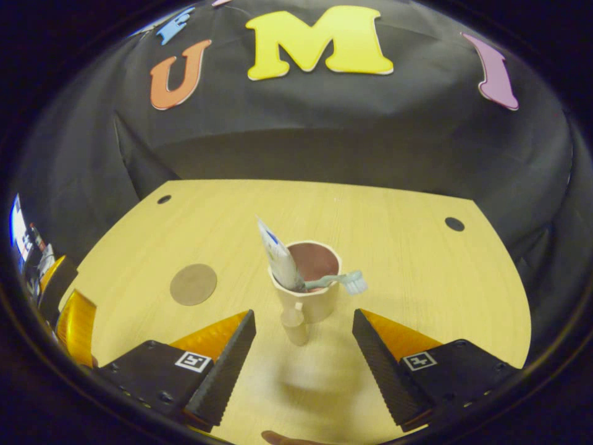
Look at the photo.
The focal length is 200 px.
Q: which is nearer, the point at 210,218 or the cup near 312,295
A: The cup near 312,295
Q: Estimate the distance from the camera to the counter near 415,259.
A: 29.9 centimetres
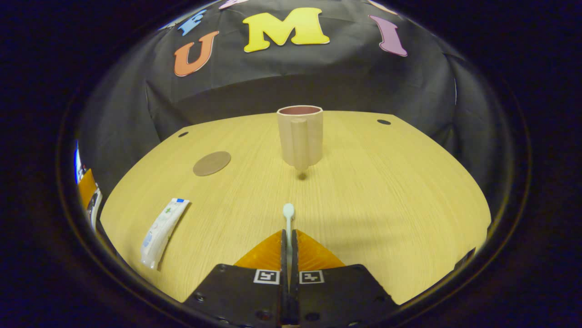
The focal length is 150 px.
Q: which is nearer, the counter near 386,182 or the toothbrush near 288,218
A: The toothbrush
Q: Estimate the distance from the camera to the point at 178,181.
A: 24.5 centimetres
